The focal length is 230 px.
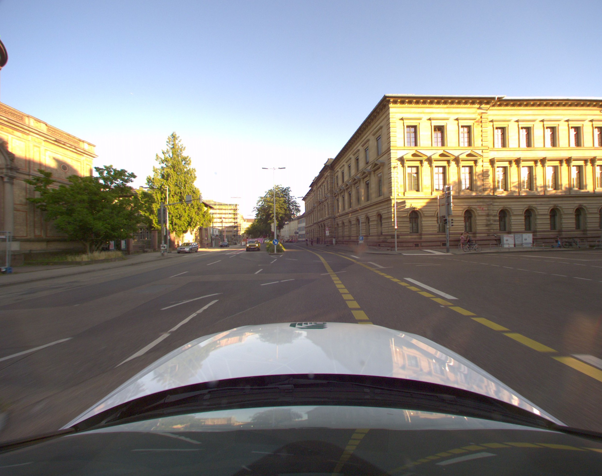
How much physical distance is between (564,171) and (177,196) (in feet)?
173

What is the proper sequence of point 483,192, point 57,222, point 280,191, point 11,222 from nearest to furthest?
point 11,222 → point 57,222 → point 483,192 → point 280,191

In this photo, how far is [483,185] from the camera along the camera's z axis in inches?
986

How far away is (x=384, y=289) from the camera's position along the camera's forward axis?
674cm

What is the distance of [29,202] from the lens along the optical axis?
1618cm

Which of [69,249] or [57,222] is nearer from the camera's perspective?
[57,222]

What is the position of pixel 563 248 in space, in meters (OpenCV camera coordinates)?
(25.38, 1.11, 22.13)

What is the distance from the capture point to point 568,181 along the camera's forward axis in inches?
1021

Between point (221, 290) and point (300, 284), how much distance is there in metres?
2.51

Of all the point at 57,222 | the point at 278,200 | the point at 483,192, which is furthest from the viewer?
the point at 278,200

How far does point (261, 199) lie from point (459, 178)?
25741 mm

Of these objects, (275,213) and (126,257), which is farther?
(275,213)

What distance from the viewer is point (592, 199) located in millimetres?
25885

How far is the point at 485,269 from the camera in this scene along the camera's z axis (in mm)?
10296

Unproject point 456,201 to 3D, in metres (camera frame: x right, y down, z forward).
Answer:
(16.57, -3.75, 24.68)

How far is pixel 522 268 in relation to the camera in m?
10.7

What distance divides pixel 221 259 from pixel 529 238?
3226 centimetres

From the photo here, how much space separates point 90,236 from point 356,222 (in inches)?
1192

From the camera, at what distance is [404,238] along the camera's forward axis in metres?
24.3

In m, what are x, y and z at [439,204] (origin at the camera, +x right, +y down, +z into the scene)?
(13.59, -3.20, 22.75)

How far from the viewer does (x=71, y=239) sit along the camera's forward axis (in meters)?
18.2

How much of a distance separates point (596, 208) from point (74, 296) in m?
45.0

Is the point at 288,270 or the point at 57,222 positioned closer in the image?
the point at 288,270
